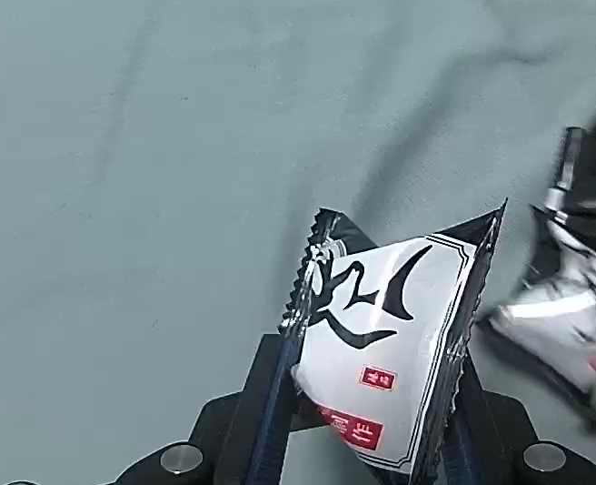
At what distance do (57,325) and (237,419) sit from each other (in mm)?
159

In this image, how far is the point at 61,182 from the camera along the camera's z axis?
0.817 ft

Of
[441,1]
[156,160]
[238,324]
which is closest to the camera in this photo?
[238,324]

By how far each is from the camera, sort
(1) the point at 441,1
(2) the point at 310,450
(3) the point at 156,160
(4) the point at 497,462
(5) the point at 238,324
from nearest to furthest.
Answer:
(4) the point at 497,462, (2) the point at 310,450, (5) the point at 238,324, (3) the point at 156,160, (1) the point at 441,1

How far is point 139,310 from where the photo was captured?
21.7 cm

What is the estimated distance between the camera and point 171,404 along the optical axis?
0.655ft

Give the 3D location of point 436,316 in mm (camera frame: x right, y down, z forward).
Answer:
(22, 12, 86)

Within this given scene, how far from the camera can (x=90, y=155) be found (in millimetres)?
253

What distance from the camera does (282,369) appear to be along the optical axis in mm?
99

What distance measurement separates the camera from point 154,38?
283 millimetres

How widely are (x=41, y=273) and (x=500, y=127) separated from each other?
0.212 meters

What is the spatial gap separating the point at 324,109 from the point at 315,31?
0.053m

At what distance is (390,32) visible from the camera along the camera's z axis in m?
0.263

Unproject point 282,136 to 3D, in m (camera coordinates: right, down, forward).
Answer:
(-0.007, -0.046, 0.243)

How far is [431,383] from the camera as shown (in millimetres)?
84

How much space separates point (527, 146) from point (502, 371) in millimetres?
99

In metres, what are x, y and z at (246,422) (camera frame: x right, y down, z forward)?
(-0.009, 0.029, 0.086)

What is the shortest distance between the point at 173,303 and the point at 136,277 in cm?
2.1

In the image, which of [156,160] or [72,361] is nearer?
[72,361]

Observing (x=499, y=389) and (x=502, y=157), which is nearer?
(x=499, y=389)

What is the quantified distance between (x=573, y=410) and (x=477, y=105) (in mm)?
138

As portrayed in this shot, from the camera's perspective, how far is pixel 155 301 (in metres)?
0.218

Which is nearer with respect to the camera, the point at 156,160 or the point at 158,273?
the point at 158,273
